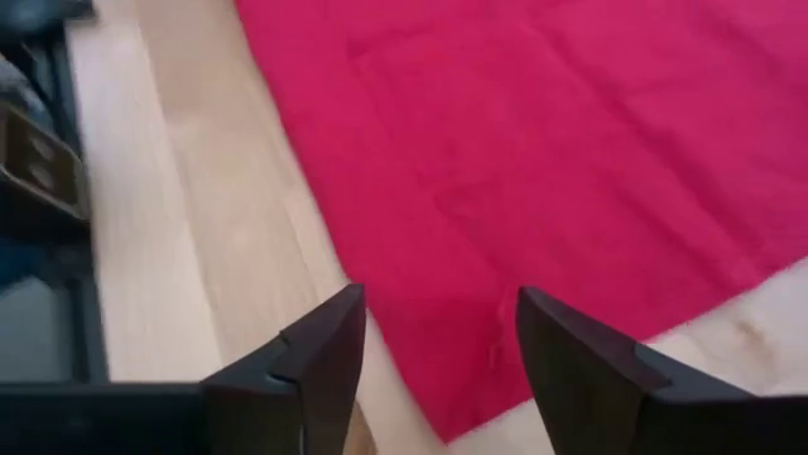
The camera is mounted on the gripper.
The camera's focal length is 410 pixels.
The separation between the fingertips and the red cloth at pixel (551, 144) measures fifteen centimetres.
